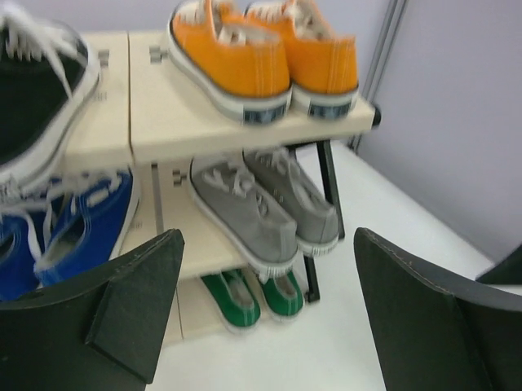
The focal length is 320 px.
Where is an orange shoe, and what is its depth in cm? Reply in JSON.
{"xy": [234, 59], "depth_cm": 25.0}
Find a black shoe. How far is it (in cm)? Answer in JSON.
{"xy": [50, 67], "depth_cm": 24.9}
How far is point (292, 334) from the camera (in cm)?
58.4
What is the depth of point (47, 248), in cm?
34.0
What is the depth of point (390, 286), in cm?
10.5
